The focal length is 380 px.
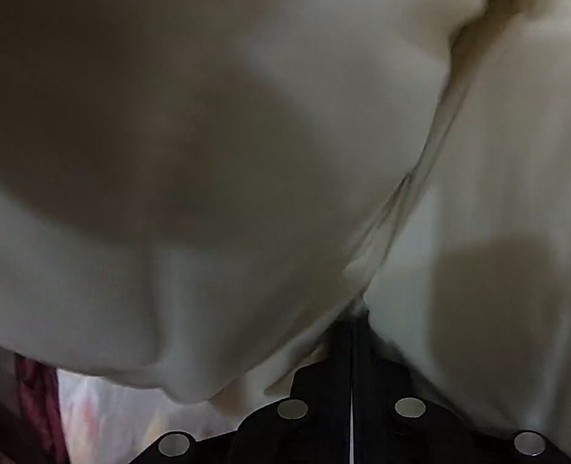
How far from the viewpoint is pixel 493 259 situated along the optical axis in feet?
0.278

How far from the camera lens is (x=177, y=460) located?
68 millimetres

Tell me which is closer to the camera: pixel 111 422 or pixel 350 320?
pixel 350 320

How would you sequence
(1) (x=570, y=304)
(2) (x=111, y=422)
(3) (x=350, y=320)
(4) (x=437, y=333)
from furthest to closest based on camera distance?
(2) (x=111, y=422) > (3) (x=350, y=320) > (4) (x=437, y=333) > (1) (x=570, y=304)

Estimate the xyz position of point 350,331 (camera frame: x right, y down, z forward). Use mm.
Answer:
(20, 31, 114)

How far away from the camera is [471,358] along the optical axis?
87 millimetres

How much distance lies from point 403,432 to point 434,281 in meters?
0.043

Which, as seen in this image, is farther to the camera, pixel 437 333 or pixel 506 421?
pixel 437 333

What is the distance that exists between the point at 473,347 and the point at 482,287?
16mm

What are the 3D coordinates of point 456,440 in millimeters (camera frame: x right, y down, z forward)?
(34, 44, 64)

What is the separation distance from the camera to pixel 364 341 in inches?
4.22

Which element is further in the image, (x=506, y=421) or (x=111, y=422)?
(x=111, y=422)

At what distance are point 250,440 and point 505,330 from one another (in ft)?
0.216

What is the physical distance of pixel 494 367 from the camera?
81 millimetres

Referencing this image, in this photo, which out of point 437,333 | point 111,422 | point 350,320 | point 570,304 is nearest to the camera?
point 570,304

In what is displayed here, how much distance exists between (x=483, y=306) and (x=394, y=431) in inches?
1.54

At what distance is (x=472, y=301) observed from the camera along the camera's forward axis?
3.49 inches

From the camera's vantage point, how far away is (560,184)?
72 millimetres

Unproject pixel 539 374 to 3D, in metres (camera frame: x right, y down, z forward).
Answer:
(0.059, 0.034, 0.071)

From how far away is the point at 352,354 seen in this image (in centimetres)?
10.4

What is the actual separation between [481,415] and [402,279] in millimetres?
46

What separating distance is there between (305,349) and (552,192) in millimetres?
89

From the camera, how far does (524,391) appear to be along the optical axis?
0.073 m
